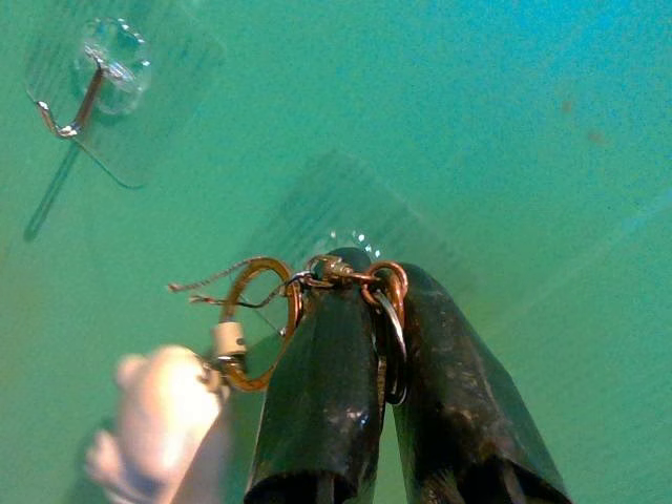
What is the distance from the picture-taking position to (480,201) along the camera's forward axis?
120 millimetres

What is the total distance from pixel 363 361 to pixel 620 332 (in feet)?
0.29

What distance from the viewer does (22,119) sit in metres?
0.17

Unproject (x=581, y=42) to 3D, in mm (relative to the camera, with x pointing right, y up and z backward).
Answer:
(63, 52, -107)

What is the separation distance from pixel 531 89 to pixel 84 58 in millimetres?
156

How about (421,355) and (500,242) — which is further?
(500,242)

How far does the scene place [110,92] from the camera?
15.7cm

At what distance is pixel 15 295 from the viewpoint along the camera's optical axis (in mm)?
196

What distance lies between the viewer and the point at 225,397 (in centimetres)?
12.5

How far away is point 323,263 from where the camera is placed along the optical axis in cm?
10.4

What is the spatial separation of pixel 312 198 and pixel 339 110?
29 millimetres

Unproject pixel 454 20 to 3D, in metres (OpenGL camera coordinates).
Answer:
(0.033, 0.063, -0.116)

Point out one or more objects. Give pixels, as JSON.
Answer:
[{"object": "copper key ring", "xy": [258, 319]}, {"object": "white plush charm", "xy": [158, 415]}]

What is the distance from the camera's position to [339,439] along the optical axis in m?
0.06

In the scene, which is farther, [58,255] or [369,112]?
[58,255]

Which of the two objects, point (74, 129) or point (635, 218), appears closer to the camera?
point (635, 218)

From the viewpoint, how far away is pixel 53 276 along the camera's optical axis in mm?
186
